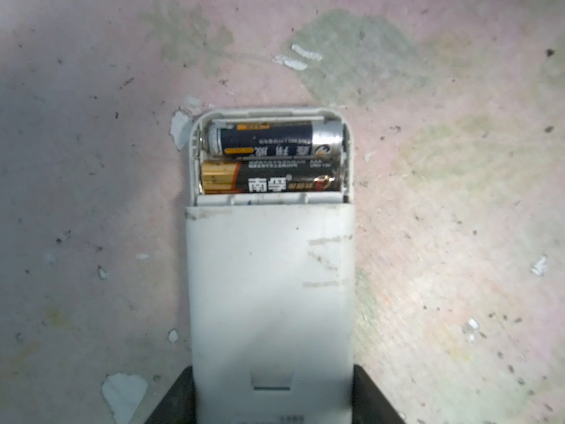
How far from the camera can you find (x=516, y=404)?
9.5 centimetres

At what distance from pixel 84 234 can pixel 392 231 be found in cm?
11.7

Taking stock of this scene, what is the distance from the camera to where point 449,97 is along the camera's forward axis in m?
0.095

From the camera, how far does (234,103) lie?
95mm

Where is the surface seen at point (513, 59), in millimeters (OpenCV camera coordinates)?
(79, -48, 95)

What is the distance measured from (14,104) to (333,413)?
15.5cm

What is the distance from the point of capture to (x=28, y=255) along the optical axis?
0.095 m

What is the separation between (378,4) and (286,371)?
4.72 inches

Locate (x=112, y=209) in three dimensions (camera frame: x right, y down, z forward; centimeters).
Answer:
(-6.5, -0.1, 9.5)

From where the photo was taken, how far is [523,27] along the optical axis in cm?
9.5

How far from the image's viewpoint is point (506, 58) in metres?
0.095

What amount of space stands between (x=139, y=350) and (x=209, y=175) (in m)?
0.071

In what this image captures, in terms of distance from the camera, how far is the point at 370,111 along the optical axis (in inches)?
3.74

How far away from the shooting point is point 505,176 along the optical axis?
9.5 cm
